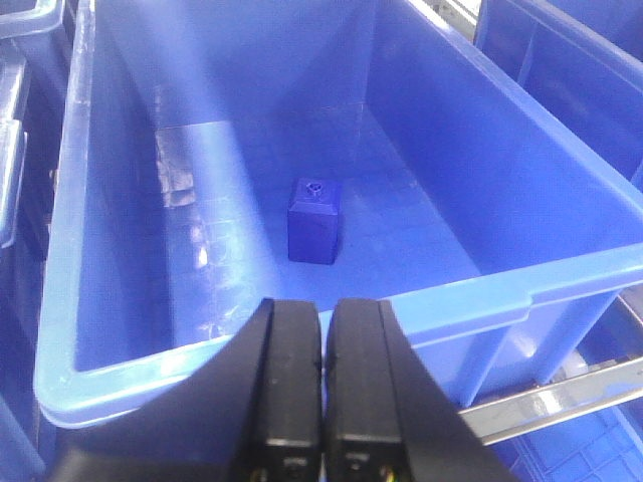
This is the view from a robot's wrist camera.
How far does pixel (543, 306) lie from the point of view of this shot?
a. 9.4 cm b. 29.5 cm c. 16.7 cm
b
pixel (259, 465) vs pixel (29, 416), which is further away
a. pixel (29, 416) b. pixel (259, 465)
a
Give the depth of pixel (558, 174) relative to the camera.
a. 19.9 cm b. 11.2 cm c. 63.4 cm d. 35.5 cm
d
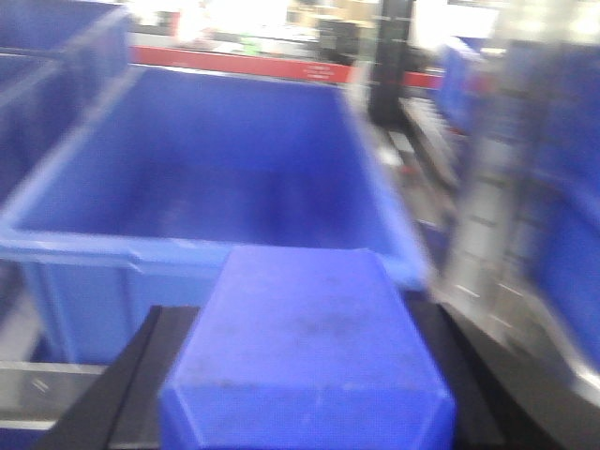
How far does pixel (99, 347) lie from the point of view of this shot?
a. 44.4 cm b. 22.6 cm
a
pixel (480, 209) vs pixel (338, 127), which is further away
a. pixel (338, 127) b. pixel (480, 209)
a
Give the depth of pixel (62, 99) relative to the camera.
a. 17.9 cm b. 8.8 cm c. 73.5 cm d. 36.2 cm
c
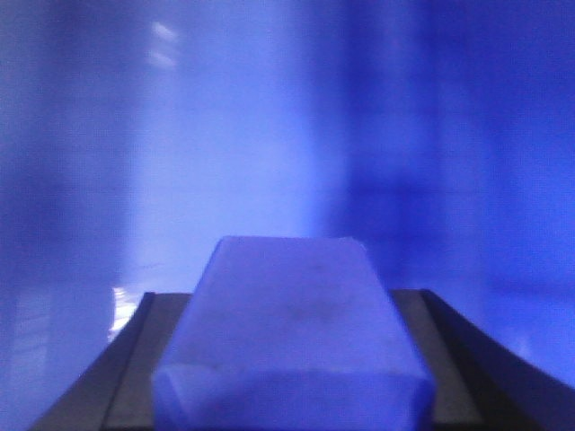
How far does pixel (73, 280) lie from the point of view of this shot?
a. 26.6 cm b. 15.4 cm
a
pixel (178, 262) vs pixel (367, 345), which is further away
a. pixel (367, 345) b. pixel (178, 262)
b
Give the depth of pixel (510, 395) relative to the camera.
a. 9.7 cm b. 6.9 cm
b
